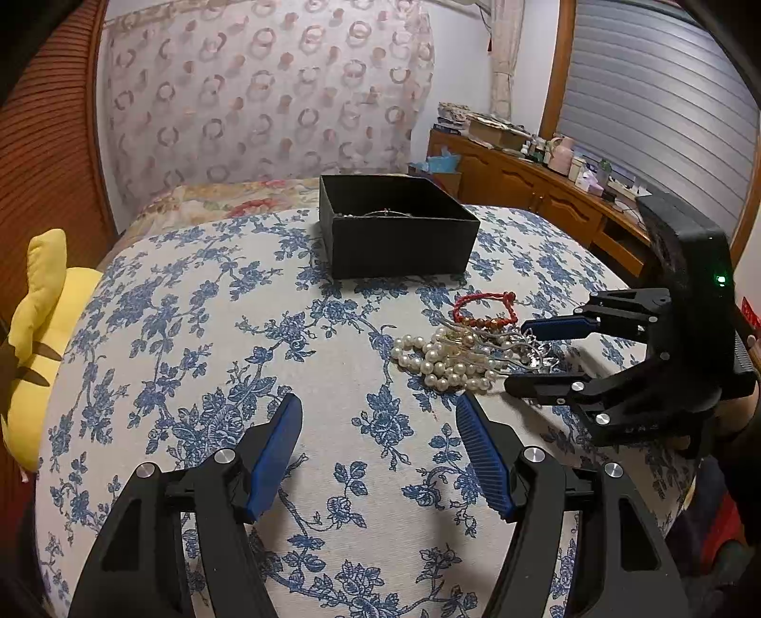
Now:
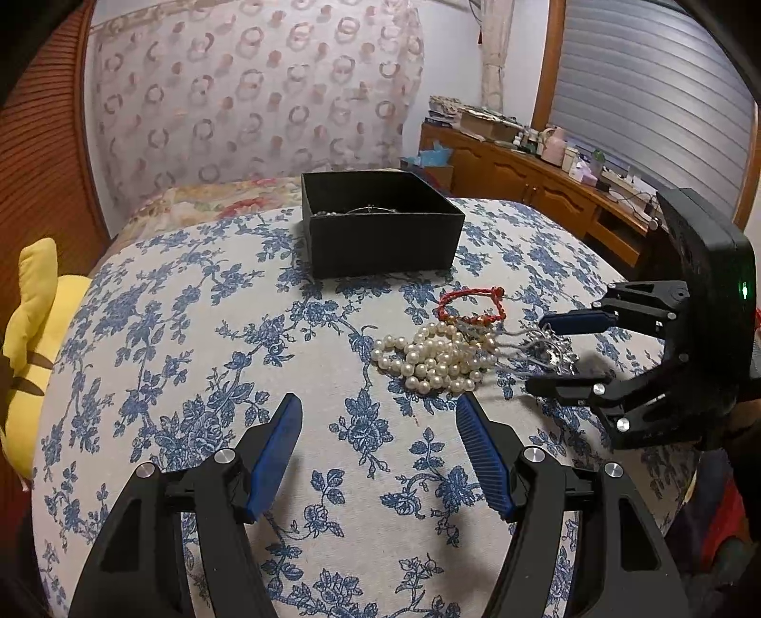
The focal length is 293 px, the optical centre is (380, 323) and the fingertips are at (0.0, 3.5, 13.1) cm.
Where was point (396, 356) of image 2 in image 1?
[415, 355]
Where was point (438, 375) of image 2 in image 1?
[456, 374]
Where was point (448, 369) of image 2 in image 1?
[465, 368]
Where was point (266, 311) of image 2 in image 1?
[286, 308]
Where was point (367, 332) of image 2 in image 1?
[387, 331]
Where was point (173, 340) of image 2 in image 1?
[192, 333]
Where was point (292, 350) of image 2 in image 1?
[313, 346]
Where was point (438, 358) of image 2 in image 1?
[455, 357]
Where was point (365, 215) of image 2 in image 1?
[382, 218]
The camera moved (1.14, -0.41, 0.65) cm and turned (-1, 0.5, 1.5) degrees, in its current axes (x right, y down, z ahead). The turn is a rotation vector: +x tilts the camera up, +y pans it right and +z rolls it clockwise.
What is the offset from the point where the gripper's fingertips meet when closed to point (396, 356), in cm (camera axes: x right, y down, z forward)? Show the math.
Match in image 1: (415, 355)
Lens distortion: small
Corrected for the turn = (415, 355) rotated by (1, -0.5, -1.5) degrees = (413, 349)
Shift in x = 413 - 396 = 17 px
Pixels from centre = 413 - 380 = 33 px
Depth = (focal length × move right - pixels from centre × move ahead) / shift = (293 × 1.14 - 33 × 0.65) / 17 = (334.02 - 21.45) / 17 = 312.57 / 17 = 18.4 cm
Right of the camera = (x - centre x) × depth / focal length = (396 - 380) × 18.4 / 293 = 1.0 cm
Down from the camera = (y - centre y) × depth / focal length = (356 - 323) × 18.4 / 293 = 2.1 cm
Offset = (right, down, depth) - fingertips = (1.0, 2.1, 18.4) - (0.0, 3.5, 13.1) = (1.0, -1.4, 5.3) cm
Between the fingers? no
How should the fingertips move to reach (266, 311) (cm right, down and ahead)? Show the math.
Match in image 1: (286, 308)
Lens distortion: too large to triangulate
Depth by eye ≈ 20.5 cm
Right of the camera ≈ -8.4 cm
Down from the camera ≈ -0.9 cm
Offset = (right, down, depth) - fingertips = (-8.4, -0.9, 20.5) - (0.0, 3.5, 13.1) = (-8.4, -4.4, 7.4) cm
Between the fingers? no
